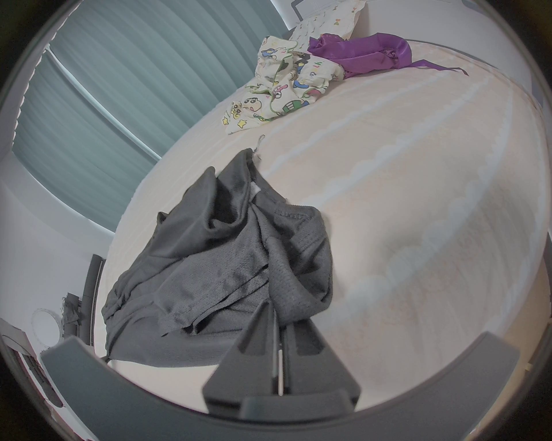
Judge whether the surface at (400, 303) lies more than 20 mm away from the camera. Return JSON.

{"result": true}

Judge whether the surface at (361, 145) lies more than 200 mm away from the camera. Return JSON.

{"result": false}

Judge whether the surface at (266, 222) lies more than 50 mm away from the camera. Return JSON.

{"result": true}

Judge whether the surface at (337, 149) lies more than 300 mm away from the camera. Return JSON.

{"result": false}

